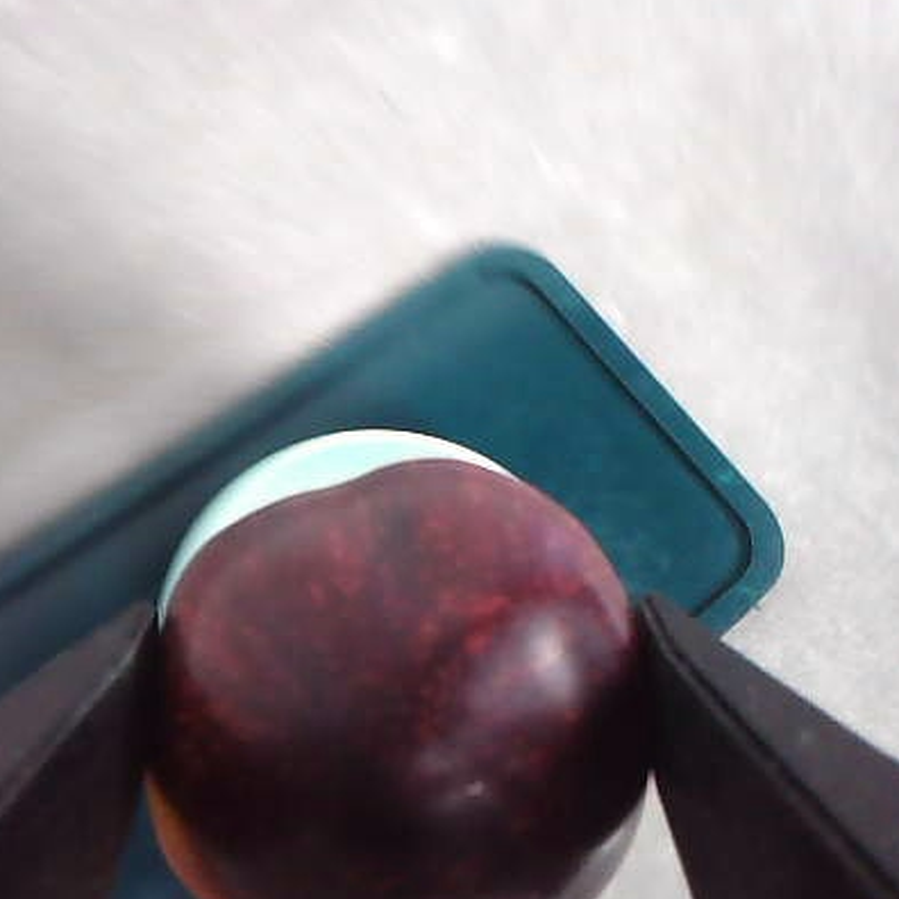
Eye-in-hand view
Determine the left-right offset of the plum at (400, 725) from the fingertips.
0.1 centimetres to the left.
